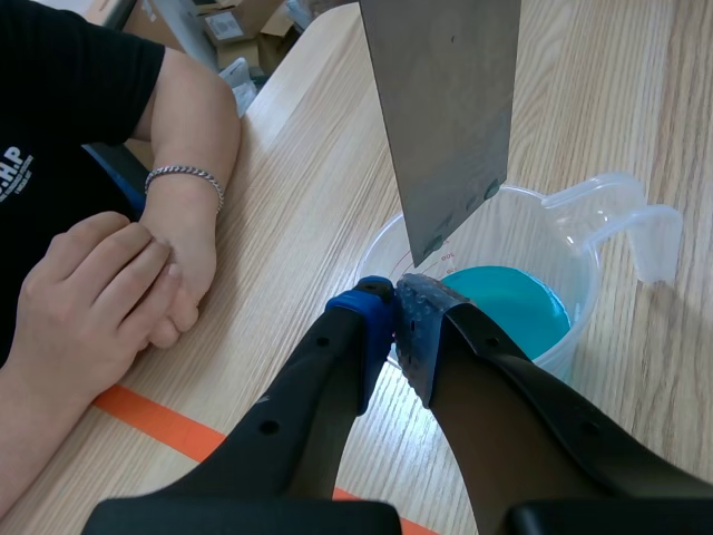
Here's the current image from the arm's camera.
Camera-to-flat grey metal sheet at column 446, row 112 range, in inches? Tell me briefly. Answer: About 4.0 inches from the camera.
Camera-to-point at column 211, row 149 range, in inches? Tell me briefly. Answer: Depth: 15.2 inches.
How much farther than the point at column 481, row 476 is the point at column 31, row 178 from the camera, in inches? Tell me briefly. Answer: Close to 13.0 inches.
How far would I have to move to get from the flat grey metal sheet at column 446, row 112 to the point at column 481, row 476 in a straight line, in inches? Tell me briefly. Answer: It's about 3.2 inches.
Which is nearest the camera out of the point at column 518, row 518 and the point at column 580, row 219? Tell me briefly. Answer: The point at column 518, row 518 sits closer.
